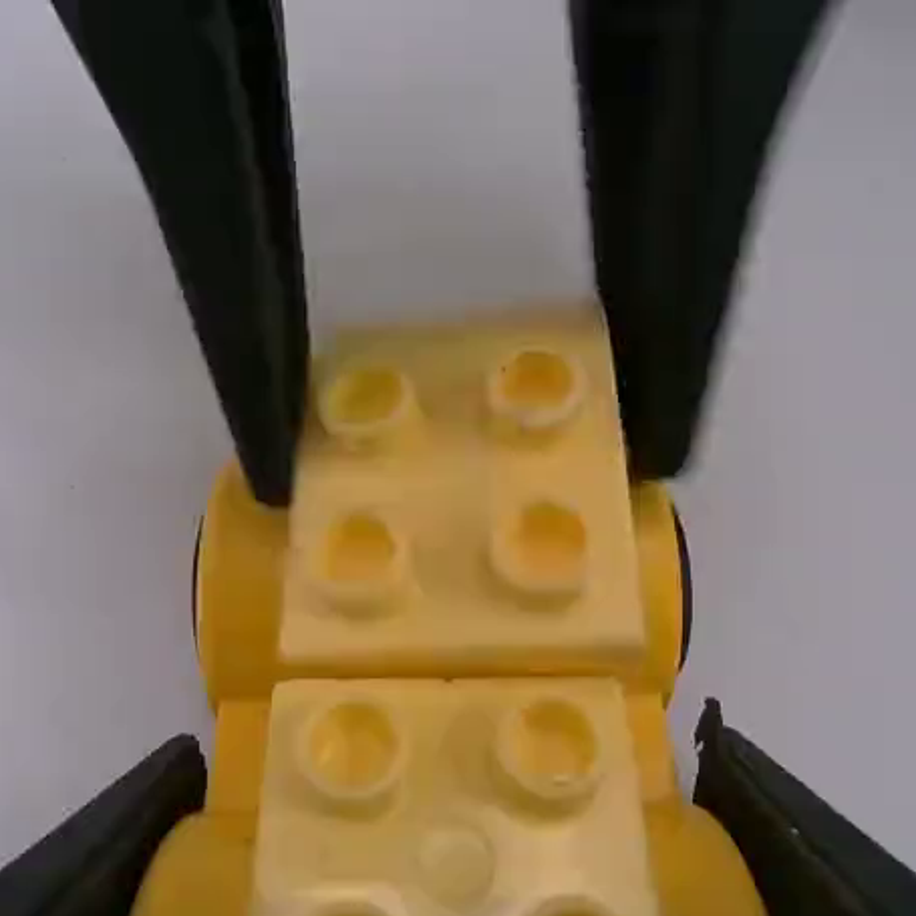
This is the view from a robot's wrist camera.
Fingertips to the studded brick seen at column 464, row 486, what's the distance? Answer in a sentence.

The straight-line distance between the gripper tips and the studded brick seen at column 464, row 486 is 40 millimeters.

